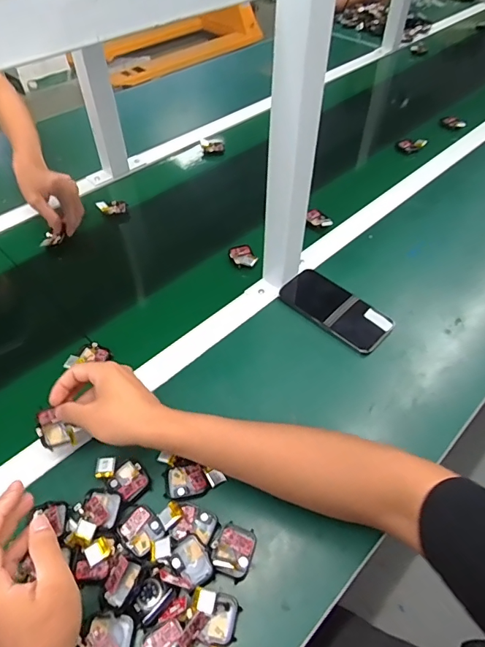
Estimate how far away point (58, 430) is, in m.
0.45
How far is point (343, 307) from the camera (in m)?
0.63
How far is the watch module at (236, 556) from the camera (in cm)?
42.8
